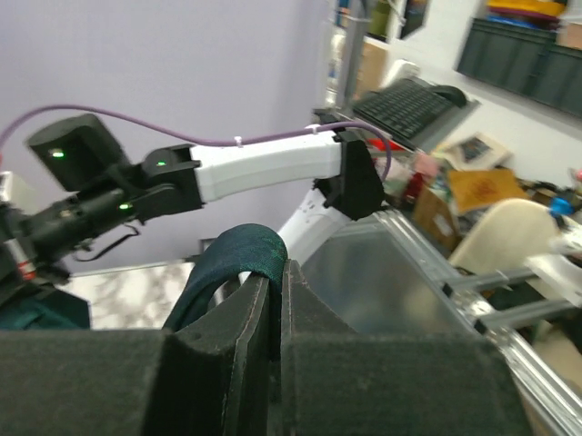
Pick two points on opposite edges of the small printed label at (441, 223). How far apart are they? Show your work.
Actual size ≈ 16.7 cm
Edge pixels: (435, 215), (450, 235)
Size in the image = √((450 − 435)² + (235 − 215)²) = 25 px
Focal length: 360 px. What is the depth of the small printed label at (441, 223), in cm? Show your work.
Depth = focal length × actual size / size in the image = 360 × 16.7 / 25 = 240.5 cm
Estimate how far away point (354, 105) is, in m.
0.675
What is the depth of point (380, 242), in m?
0.969
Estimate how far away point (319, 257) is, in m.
0.886
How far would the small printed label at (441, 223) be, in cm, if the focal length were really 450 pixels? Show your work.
Depth = focal length × actual size / size in the image = 450 × 16.7 / 25 = 300.6 cm
